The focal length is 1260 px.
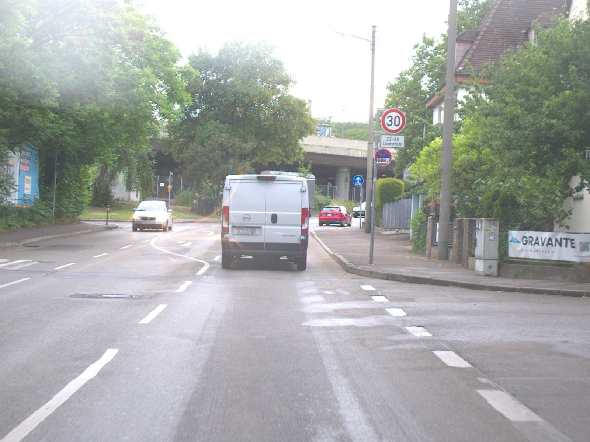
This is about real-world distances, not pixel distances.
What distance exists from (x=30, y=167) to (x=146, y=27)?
8020mm

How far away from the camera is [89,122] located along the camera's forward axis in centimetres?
5407

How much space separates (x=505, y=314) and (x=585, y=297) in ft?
13.9

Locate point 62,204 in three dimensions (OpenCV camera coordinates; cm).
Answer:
(-987, -71, 5367)

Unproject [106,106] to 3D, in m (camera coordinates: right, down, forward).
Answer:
(-7.80, -4.69, 52.13)

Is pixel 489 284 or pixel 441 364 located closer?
pixel 441 364

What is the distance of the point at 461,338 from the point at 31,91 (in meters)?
26.2

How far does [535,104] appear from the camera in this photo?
1021 inches

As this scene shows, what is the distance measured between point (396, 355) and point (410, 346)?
30.1 inches

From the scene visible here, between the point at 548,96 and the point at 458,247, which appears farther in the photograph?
the point at 458,247

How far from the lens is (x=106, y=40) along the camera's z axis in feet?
154

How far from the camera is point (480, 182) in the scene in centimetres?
3394

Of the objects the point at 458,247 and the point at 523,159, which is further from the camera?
the point at 458,247

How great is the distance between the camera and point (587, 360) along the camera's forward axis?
1313cm

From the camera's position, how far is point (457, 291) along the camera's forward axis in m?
24.7

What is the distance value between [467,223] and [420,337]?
57.1 feet

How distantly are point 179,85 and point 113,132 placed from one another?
13.8 ft

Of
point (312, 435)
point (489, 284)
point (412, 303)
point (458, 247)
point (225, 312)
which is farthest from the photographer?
point (458, 247)

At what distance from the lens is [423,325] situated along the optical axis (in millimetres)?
17098

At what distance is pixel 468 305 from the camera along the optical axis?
21.4 metres

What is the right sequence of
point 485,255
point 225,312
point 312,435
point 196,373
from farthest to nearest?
1. point 485,255
2. point 225,312
3. point 196,373
4. point 312,435

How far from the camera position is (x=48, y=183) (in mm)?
53551

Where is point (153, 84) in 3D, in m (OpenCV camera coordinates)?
(-5.77, -5.56, 51.67)
